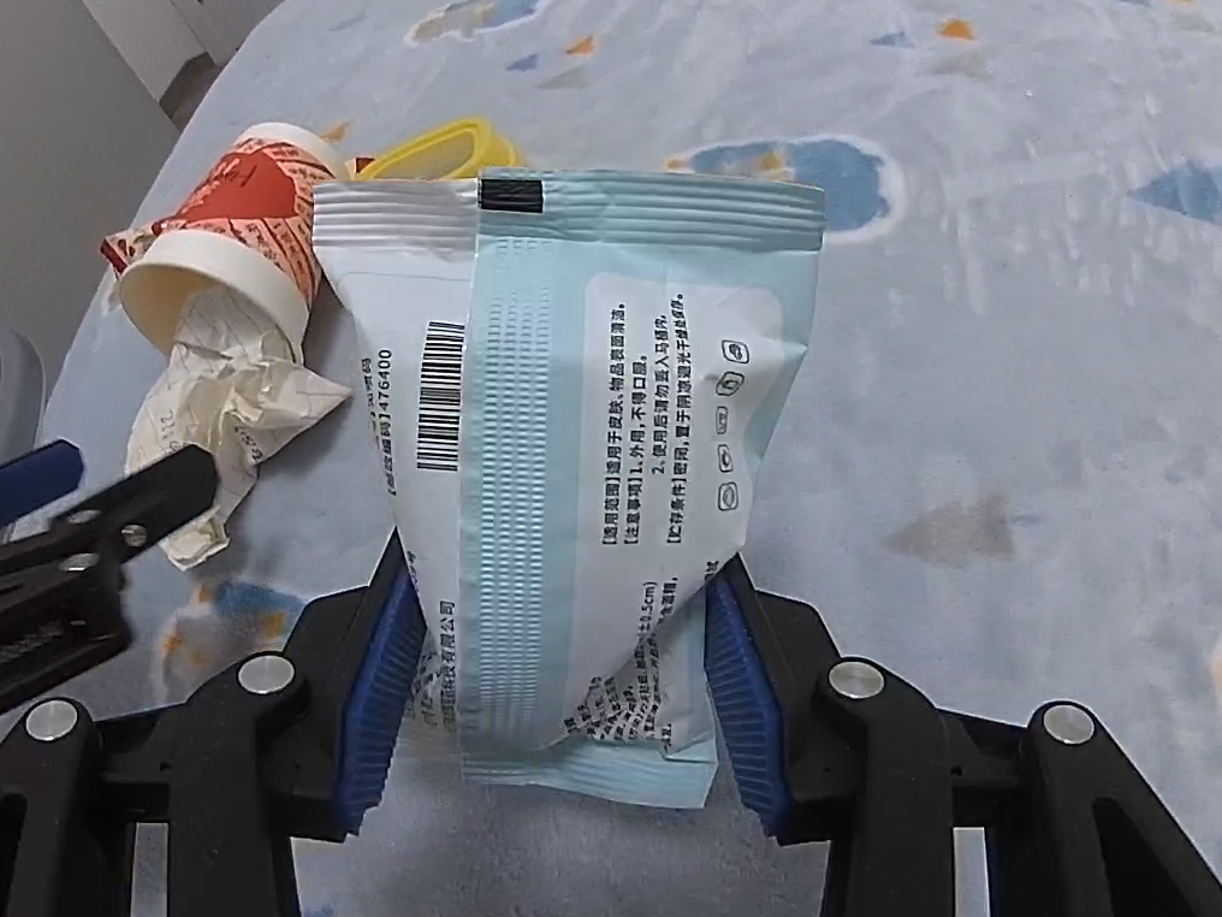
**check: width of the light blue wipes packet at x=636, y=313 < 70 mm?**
Yes

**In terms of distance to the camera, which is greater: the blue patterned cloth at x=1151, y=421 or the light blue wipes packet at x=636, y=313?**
I'd go with the blue patterned cloth.

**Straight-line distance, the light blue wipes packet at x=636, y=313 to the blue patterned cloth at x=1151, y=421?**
It's about 5.9 in.

